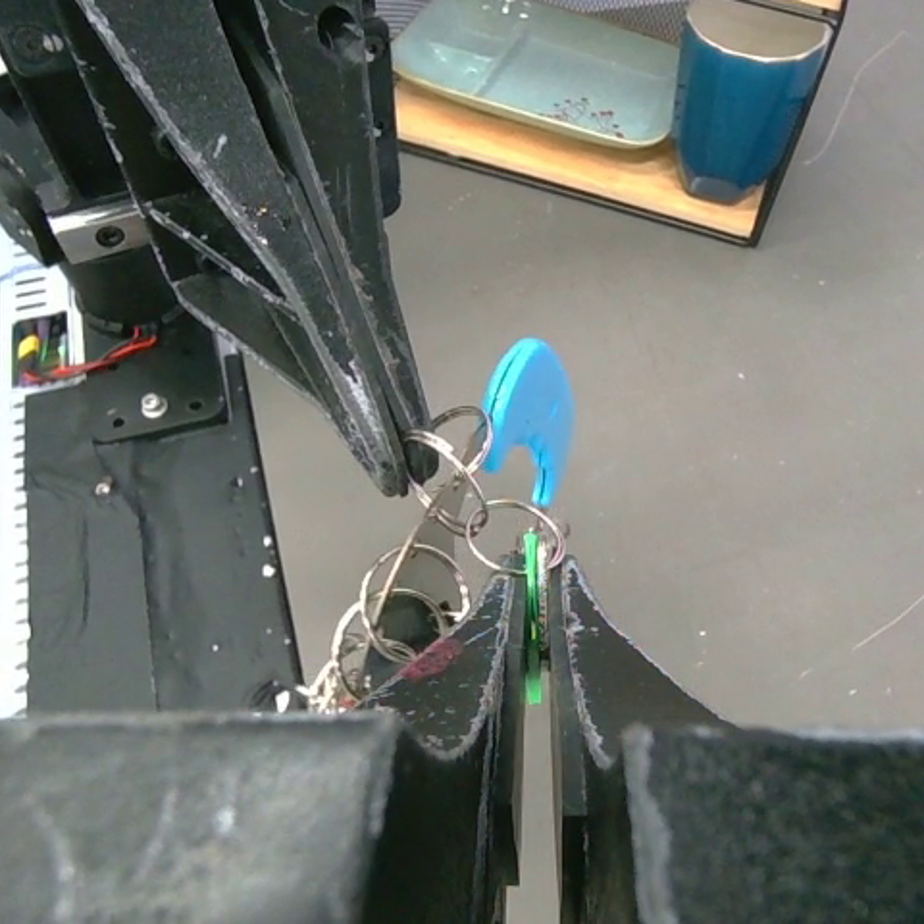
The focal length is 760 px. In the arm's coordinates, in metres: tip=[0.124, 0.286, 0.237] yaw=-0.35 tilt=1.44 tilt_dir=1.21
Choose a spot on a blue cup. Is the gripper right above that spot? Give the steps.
Blue cup: pixel (751, 58)
Spot straight below the gripper: (502, 781)
Offset right in the image ~ 0.119 m
Offset up in the image ~ 0.356 m
Image right, in the arm's axes = (cos(yaw), sin(yaw)) = (cos(-0.35), sin(-0.35)) = (0.939, -0.343)
Image up, in the arm's axes = (-sin(yaw), cos(yaw)) = (0.343, 0.939)
Move = offset right * image right + offset up * image up = 0.119 * (0.939, -0.343) + 0.356 * (0.343, 0.939) = (0.234, 0.293) m
New position = tip + move = (0.124, 0.286) + (0.234, 0.293) = (0.358, 0.579) m
Distance to move = sqrt(0.234**2 + 0.293**2) = 0.375 m
Lined up (within 0.02 m)? 0.375 >= 0.02, so no
